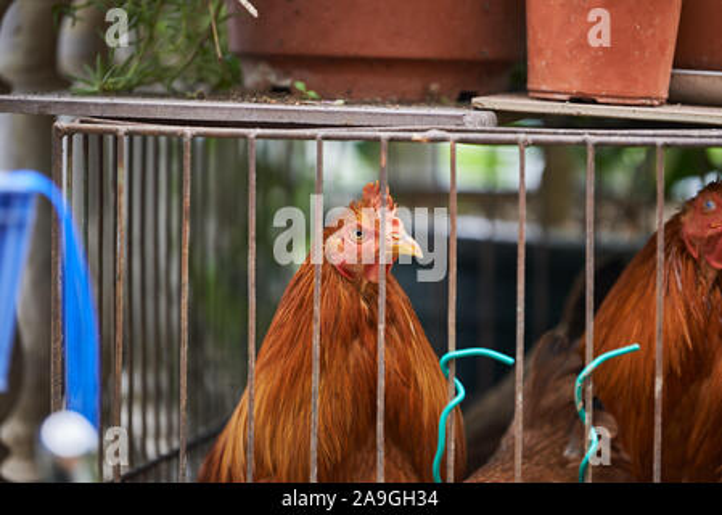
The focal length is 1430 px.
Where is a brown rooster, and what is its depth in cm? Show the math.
Pixel: (343, 370)
Edge pixels: (307, 480), (391, 200)
Apparent span = √((391 − 307)² + (480 − 200)²) = 292 px
Real span ≈ 27.7 cm
Depth = focal length × real span ÷ apparent span = 1430 × 27.7 ÷ 292 = 135.7 cm
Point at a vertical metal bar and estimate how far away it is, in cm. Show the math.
Pixel: (119, 282)
Edge pixels: (116, 478), (119, 134)
Apparent span = √((119 − 116)² + (478 − 134)²) = 344 px
Real span ≈ 29.9 cm
Depth = focal length × real span ÷ apparent span = 1430 × 29.9 ÷ 344 = 124.3 cm
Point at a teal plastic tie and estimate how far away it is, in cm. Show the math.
Pixel: (581, 403)
Edge pixels: (579, 482), (605, 353)
Apparent span = √((605 − 579)² + (482 − 353)²) = 132 px
Real span ≈ 11.8 cm
Depth = focal length × real span ÷ apparent span = 1430 × 11.8 ÷ 132 = 127.8 cm
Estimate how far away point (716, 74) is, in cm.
133.6
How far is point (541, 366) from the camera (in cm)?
166.2
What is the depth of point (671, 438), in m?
1.409
